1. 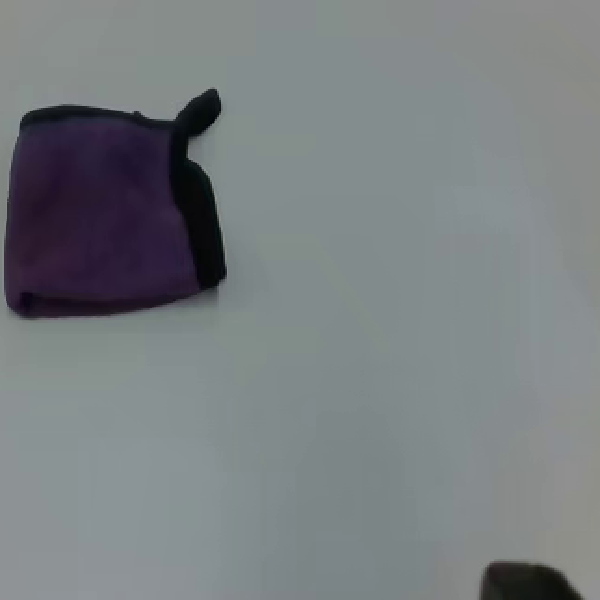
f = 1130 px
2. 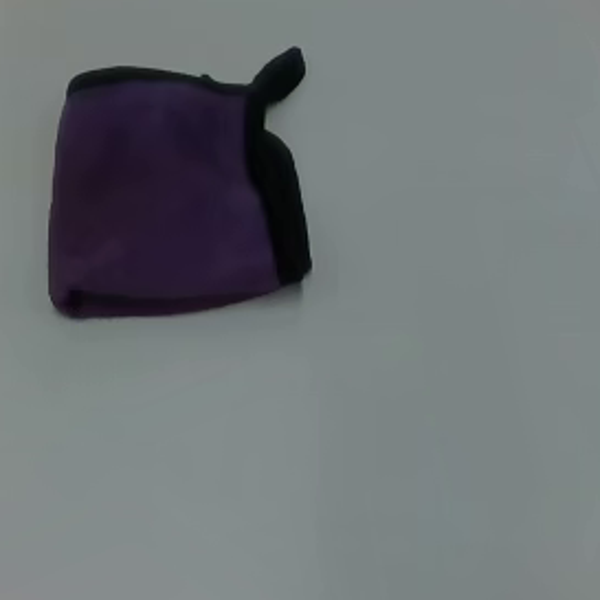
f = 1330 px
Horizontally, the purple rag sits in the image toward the left.
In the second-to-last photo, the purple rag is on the left.
